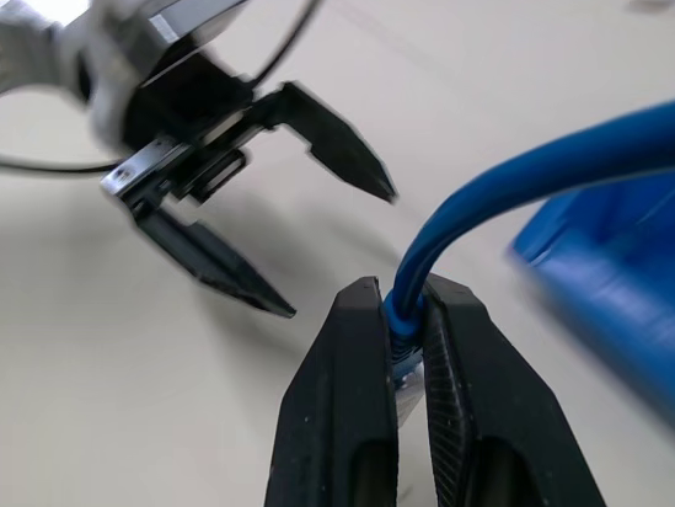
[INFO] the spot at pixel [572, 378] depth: 22 cm.
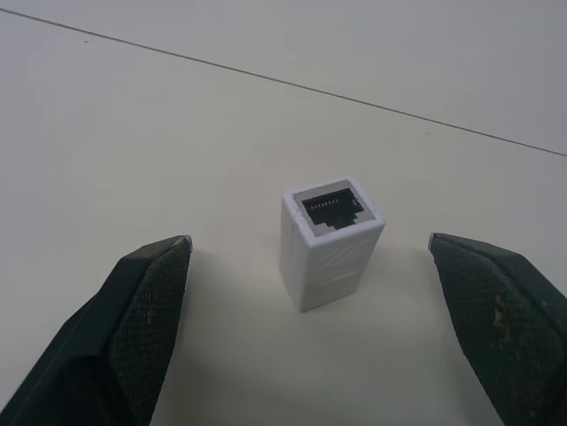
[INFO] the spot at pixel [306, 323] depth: 10 cm.
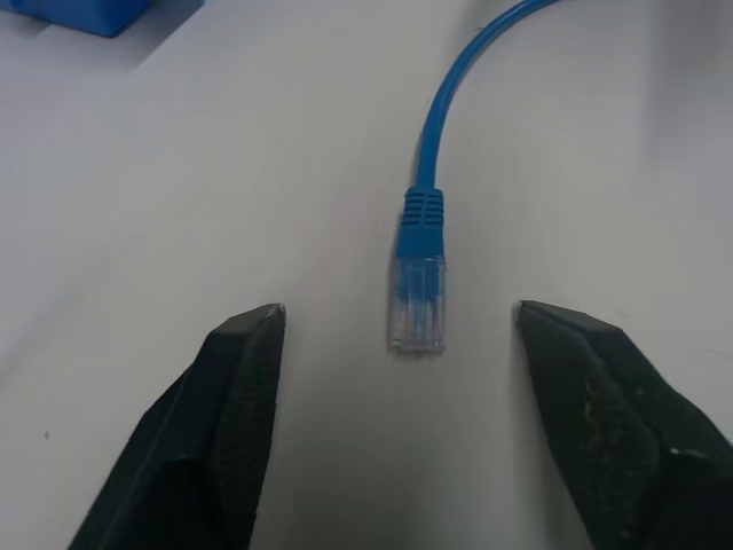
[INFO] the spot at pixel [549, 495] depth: 8 cm.
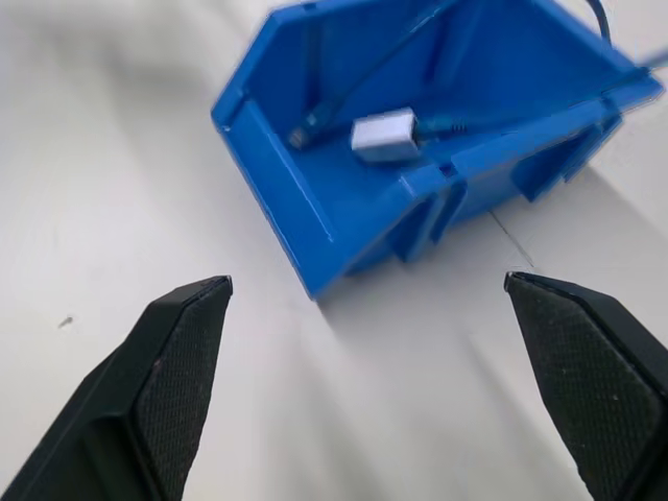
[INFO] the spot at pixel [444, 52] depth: 26 cm.
